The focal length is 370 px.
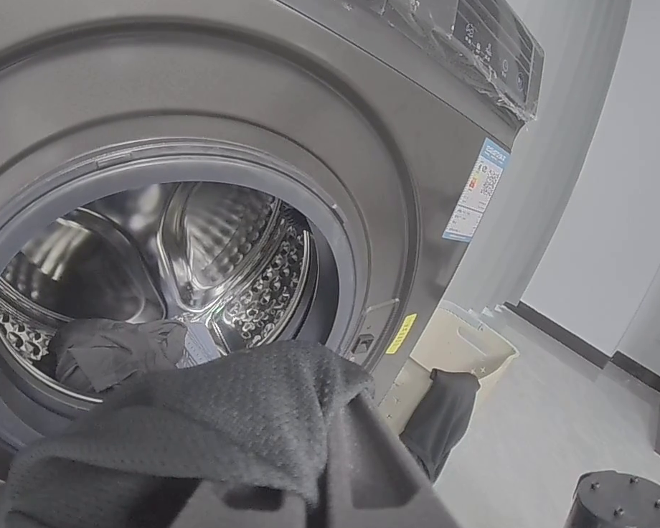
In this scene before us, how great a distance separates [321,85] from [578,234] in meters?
2.453

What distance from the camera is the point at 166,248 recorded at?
0.530 metres

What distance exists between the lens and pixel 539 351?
198.2 centimetres

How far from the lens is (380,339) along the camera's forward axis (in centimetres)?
41.8

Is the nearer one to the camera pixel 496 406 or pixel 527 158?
pixel 496 406

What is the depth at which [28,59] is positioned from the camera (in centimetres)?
12.4

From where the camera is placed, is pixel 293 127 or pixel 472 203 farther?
pixel 472 203

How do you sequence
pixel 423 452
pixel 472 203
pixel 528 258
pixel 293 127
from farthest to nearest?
pixel 528 258
pixel 423 452
pixel 472 203
pixel 293 127

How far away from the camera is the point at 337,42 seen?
0.654ft

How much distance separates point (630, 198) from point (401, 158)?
7.799 feet

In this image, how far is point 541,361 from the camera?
6.115ft

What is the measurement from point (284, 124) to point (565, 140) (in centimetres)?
209.0

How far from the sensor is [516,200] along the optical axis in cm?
168.6

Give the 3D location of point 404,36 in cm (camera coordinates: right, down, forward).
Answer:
(5.4, -15.3, 22.2)

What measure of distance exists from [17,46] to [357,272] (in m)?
0.297

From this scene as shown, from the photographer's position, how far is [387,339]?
419 millimetres

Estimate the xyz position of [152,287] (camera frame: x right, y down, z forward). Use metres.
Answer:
(-0.275, 0.045, 0.555)

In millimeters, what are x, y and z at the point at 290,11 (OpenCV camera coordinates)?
(-21, -138, 173)

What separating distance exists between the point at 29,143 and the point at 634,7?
3.061 metres

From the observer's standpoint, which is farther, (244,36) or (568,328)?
(568,328)

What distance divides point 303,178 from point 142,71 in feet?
0.414

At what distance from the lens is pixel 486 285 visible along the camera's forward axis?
6.349ft

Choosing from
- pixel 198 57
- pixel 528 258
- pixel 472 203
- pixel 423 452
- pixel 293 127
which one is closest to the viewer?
pixel 198 57
